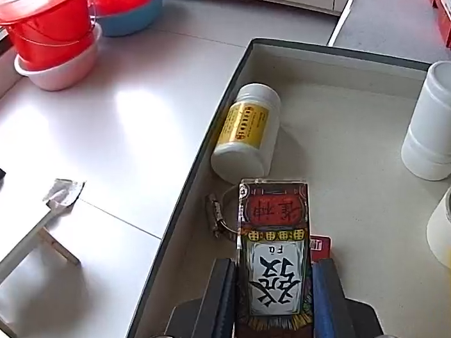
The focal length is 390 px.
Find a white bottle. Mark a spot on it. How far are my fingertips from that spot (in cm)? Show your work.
Where the fingertips would meet: at (271, 275), depth ≈ 13.1 cm
White bottle: at (244, 150), depth ≈ 21.7 cm
Forward = object depth − fingertip depth = 21.7 − 13.1 = 8.6 cm
Right of the fingertips ≈ -1.5 cm
Down from the fingertips ≈ -4.7 cm
Distance = √(forward² + right² + down²) = √(8.6² + (-1.5)² + (-4.7)²) = 9.9 cm
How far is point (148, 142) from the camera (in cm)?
100.6
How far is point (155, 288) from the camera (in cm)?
16.9
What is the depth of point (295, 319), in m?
0.111
